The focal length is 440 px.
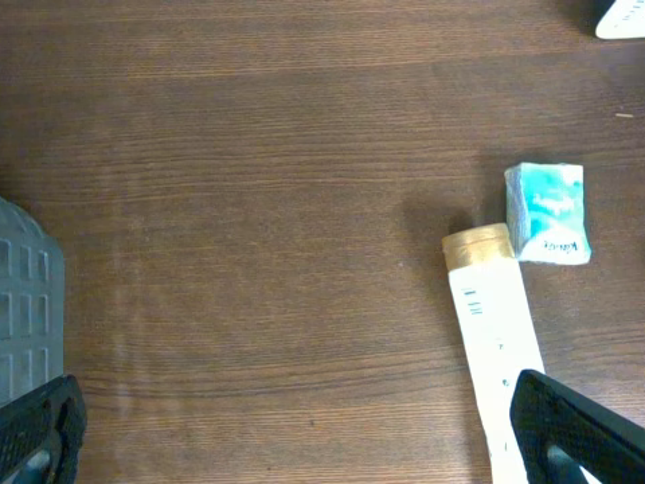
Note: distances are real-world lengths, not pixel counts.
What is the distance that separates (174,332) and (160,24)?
0.275 metres

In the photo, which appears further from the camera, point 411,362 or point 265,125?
point 265,125

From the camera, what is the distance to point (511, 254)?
314mm

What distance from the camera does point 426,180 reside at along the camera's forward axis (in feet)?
1.207

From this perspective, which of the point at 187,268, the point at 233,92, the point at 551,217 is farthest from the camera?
the point at 233,92

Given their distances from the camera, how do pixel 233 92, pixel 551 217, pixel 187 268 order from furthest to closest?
pixel 233 92 → pixel 187 268 → pixel 551 217

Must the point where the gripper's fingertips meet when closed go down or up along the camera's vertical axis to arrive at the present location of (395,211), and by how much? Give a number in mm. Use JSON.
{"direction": "up", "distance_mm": 59}

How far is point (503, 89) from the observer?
0.382m

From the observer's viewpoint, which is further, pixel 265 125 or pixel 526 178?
pixel 265 125

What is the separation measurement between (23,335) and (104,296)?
0.275ft

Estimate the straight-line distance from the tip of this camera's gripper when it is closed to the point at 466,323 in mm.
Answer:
251

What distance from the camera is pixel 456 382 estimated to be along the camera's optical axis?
0.342 meters

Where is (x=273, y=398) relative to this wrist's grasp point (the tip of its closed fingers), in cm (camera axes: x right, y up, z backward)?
(-3.3, -8.8, -24.2)

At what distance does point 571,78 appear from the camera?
1.263 ft

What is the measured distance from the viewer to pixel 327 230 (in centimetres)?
36.0

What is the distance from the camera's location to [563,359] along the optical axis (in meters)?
0.346

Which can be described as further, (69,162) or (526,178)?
(69,162)

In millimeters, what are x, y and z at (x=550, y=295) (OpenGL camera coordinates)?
(181, -42, -354)

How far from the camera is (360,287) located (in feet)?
1.156

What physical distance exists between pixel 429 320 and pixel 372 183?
0.120 metres

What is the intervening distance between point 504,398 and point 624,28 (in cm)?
32.1

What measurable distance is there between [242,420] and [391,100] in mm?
291

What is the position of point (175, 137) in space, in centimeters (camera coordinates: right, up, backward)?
(-12.7, 9.0, -37.0)

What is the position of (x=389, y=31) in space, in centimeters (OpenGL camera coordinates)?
(5.9, 18.7, -38.9)

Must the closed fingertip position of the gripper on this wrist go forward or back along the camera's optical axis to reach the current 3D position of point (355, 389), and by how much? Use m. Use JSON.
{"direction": "forward", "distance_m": 0.245}

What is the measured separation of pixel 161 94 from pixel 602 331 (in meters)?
0.413

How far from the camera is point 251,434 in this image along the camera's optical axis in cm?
33.3
